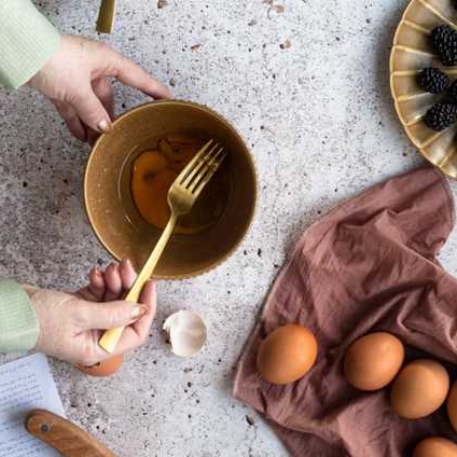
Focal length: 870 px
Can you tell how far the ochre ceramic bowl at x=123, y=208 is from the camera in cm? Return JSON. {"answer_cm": 73.1}
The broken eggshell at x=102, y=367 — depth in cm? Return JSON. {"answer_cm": 73.2}
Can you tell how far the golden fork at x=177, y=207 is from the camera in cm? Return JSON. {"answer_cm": 71.3}
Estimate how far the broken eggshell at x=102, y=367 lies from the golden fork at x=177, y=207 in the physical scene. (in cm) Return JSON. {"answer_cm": 15.1}
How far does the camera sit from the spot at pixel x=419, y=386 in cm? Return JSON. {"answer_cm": 71.5}
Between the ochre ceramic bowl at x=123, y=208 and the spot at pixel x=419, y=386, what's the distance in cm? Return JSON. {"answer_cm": 28.8}
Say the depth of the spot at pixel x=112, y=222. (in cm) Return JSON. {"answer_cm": 71.4}
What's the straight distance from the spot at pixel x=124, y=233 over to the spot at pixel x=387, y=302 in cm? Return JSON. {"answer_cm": 23.2}
